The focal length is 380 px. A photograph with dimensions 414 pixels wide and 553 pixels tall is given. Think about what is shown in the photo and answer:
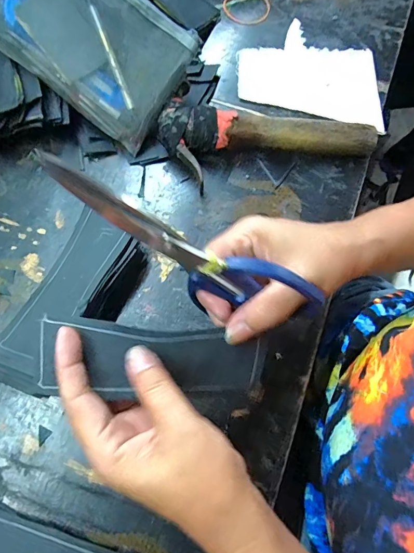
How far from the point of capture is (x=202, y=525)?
205 mm

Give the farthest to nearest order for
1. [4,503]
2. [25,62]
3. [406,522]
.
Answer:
[25,62] > [4,503] > [406,522]

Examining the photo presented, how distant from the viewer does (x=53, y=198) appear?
0.388m

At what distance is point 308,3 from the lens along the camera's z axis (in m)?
0.483

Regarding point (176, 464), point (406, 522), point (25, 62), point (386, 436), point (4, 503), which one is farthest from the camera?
point (25, 62)

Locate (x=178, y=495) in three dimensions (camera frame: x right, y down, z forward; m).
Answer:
(-0.015, 0.117, 0.203)

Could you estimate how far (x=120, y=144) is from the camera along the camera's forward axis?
40.4cm

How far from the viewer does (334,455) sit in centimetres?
31.1

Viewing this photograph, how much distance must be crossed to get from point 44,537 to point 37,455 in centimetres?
5.8

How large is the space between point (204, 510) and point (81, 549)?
0.145 m

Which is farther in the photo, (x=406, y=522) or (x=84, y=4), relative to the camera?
(x=84, y=4)

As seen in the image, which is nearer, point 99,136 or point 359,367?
point 359,367

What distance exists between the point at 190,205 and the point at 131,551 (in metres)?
0.302

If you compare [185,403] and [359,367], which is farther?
[359,367]

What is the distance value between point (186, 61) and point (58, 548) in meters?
0.429

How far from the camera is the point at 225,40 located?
46.2 centimetres

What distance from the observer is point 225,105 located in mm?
434

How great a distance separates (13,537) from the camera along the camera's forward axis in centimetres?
28.5

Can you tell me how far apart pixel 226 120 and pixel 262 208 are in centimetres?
9.4

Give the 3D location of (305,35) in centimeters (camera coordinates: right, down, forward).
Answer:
(11.8, -28.9, 46.0)

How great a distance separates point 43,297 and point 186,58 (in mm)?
260

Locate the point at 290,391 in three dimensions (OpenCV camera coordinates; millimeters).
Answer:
(71, 99, 327)

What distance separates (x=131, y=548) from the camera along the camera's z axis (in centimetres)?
29.0
